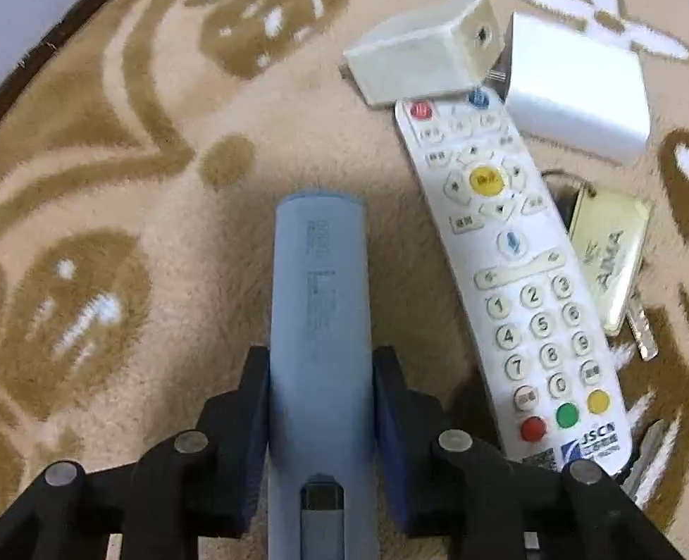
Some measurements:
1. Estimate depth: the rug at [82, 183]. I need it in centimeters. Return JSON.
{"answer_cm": 17.5}
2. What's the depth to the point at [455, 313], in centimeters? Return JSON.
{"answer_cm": 14.0}
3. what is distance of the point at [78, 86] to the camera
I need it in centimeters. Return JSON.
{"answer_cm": 20.0}
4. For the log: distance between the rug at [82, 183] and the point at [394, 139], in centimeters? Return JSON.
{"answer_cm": 14.4}
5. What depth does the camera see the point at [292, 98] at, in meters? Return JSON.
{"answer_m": 0.170}
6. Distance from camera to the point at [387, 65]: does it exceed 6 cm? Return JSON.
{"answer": true}
